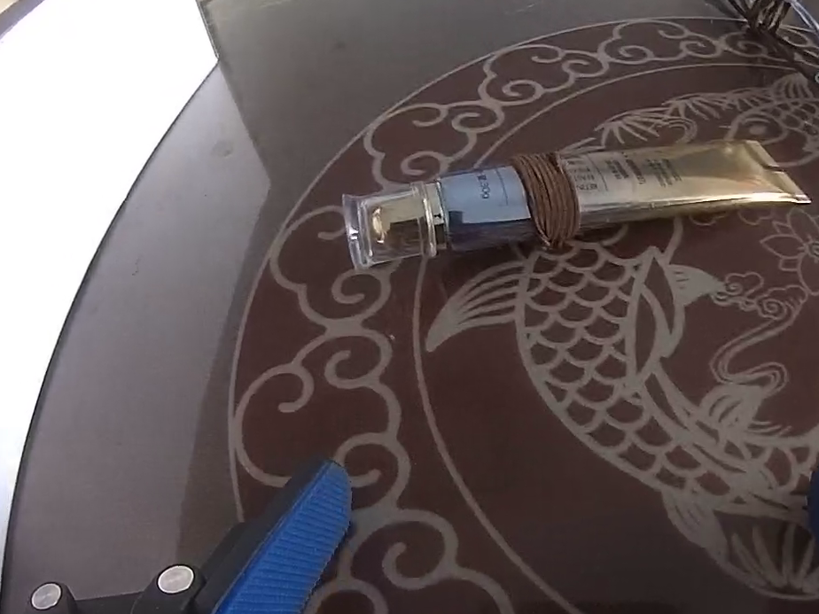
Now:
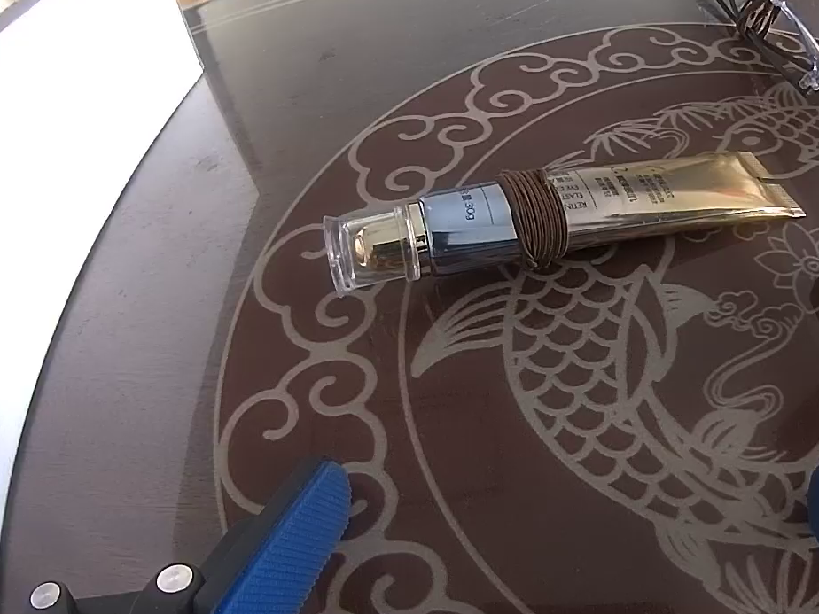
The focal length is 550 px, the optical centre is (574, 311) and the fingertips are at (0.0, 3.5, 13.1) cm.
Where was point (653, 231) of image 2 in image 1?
[662, 213]
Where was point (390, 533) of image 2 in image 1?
[402, 502]
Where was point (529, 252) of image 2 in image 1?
[542, 231]
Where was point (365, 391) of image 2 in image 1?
[380, 364]
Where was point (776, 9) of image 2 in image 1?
[787, 5]
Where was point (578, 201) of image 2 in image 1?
[589, 182]
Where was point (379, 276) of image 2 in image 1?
[396, 253]
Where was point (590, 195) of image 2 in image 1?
[601, 177]
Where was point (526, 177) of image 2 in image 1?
[539, 160]
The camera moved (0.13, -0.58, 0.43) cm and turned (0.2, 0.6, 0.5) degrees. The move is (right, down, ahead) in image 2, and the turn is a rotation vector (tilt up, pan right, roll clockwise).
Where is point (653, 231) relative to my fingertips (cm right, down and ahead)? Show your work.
Same point in image 1: (662, 213)
Lens distortion: small
With the camera's turn undone = (662, 213) rotated by (-0.2, -0.6, -0.5) degrees = (655, 214)
Parallax in y = 214 − 231 = -17 px
Pixels from centre = 214 − 311 = -97 px
Depth = (focal length × move down − pixels from centre × move ahead) / parallax = (550 × (-0.58) − (-97) × 0.43) / (-17) = (-319 − (-41.71)) / (-17) = -277.29 / (-17) = 16.3 cm
Right of the camera = (x − centre x) × depth / focal length = (653 − 574) × 16.3 / 550 = 2.3 cm
Down from the camera = (y − centre y) × depth / focal length = (231 − 311) × 16.3 / 550 = -2.4 cm
Offset = (right, down, depth) − fingertips = (2.3, -2.4, 16.3) − (0.0, 3.5, 13.1) = (2.3, -5.9, 3.2) cm
If I closed now, would that point be between the fingertips? no
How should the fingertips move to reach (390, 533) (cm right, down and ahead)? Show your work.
Same point in image 1: (402, 502)
Lens distortion: too large to triangulate
Estimated depth ≈ 11.8 cm
Right of the camera ≈ -4.4 cm
Down from the camera ≈ 5.3 cm
Offset = (right, down, depth) − fingertips = (-4.4, 5.3, 11.8) − (0.0, 3.5, 13.1) = (-4.4, 1.8, -1.3) cm
If I closed now, would that point be between the fingertips? maybe
